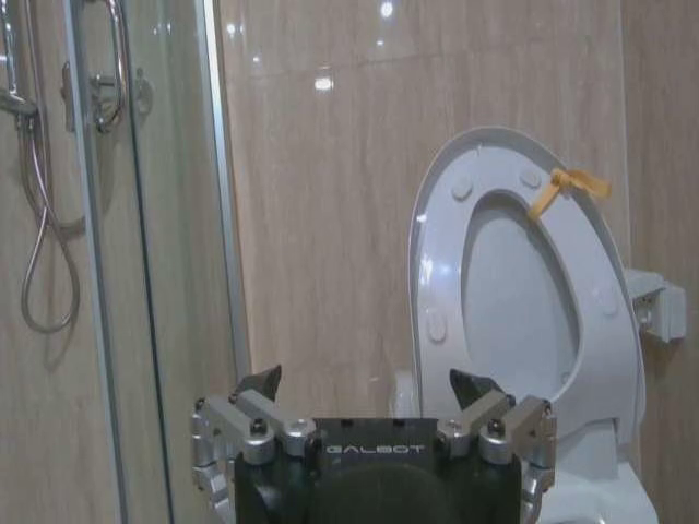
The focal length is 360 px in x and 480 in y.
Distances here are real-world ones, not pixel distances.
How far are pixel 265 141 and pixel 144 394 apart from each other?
0.572 meters

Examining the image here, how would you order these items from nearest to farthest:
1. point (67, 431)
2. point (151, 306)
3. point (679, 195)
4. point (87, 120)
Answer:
point (87, 120)
point (151, 306)
point (679, 195)
point (67, 431)

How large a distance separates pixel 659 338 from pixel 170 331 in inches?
44.64

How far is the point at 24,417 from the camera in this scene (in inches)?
37.57

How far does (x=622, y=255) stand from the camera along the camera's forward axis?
3.194 ft

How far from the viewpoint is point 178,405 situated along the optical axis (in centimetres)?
67.6

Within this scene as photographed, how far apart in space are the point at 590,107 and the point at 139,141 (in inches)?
42.59

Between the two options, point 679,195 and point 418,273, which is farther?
point 679,195

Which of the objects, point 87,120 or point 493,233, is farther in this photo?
point 493,233

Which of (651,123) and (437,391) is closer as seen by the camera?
(437,391)

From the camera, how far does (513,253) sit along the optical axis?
686mm

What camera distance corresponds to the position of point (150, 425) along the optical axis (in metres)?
0.598

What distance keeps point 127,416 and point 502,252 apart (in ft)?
2.273

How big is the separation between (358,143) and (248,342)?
50.7cm

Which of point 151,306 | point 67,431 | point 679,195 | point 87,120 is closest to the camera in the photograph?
point 87,120

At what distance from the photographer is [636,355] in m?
0.597

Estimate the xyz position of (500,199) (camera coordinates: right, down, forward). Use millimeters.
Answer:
(277, -94, 675)

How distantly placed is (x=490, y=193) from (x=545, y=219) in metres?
0.103

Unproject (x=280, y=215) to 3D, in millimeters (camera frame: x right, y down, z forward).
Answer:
(-203, -101, 967)

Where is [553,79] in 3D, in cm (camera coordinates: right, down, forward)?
(53.8, -37.8, 96.0)

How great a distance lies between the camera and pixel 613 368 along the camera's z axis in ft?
1.978

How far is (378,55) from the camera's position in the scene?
3.142ft

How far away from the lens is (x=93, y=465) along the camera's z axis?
0.959 metres
